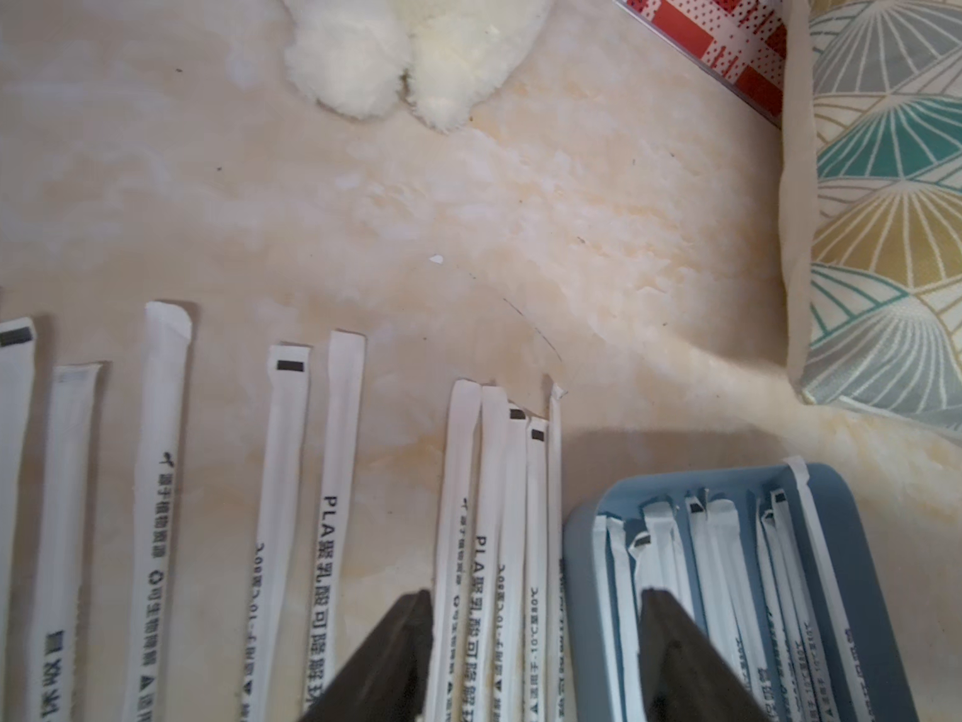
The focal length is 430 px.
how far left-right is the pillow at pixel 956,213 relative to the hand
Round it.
Estimate: 22 cm to the right.
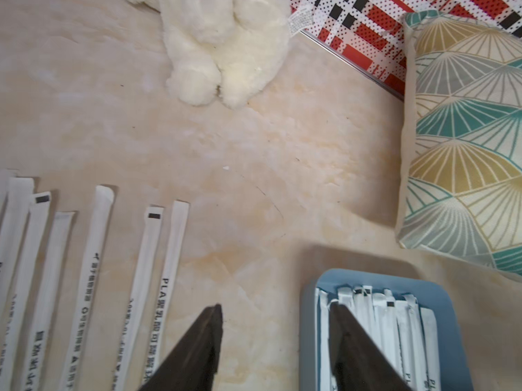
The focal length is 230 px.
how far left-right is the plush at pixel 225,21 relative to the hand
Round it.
Estimate: 4 cm to the left.
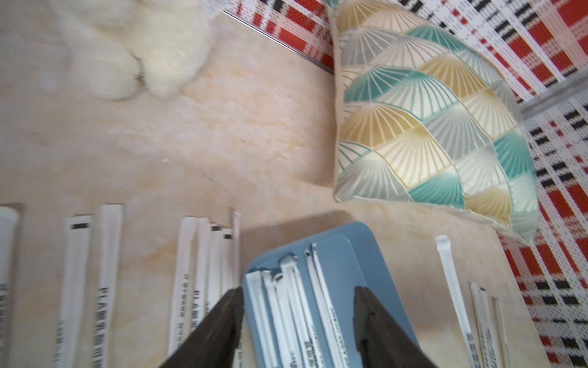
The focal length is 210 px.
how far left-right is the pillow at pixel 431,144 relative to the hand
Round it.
Estimate: 17 cm to the right.
